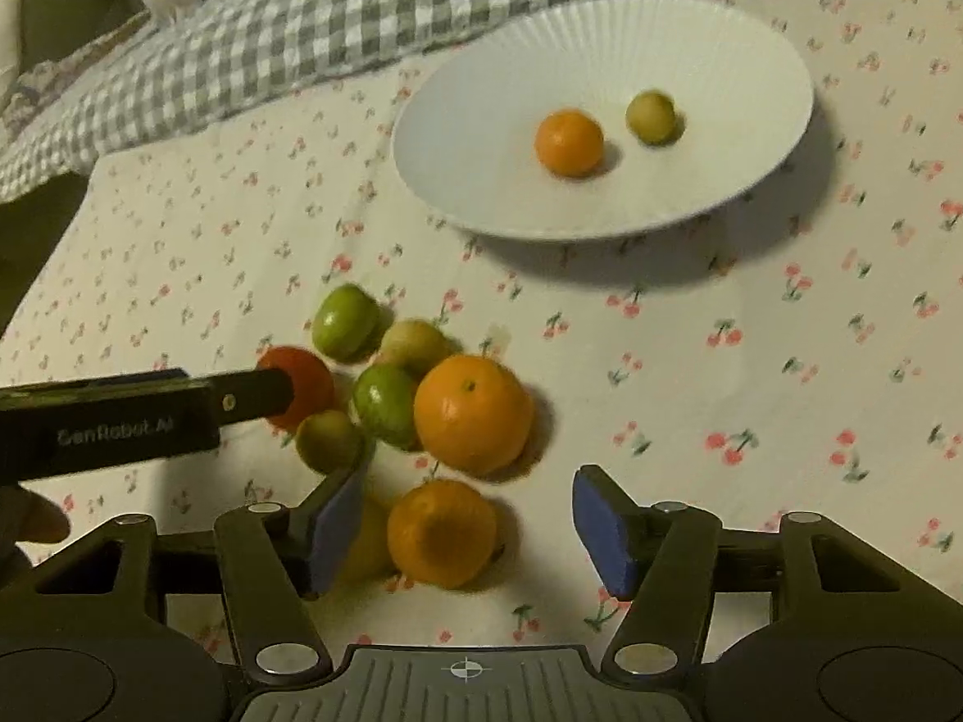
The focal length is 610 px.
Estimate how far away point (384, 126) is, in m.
0.39
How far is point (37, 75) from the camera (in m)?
0.87
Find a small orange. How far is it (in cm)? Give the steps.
Position in the image: (570, 138)
Opposite edges: (543, 121), (597, 166)
Size in the image = sqrt((597 - 543)**2 + (166 - 121)**2) = 70 px
True size ~ 3.5 cm
Distance = focal length * true size / size in the image = 610 * 3.5 / 70 = 30.5 cm
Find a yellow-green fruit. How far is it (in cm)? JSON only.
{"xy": [651, 115], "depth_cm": 28.0}
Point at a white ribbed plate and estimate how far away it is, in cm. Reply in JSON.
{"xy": [742, 86], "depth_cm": 26.9}
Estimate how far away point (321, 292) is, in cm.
31.6
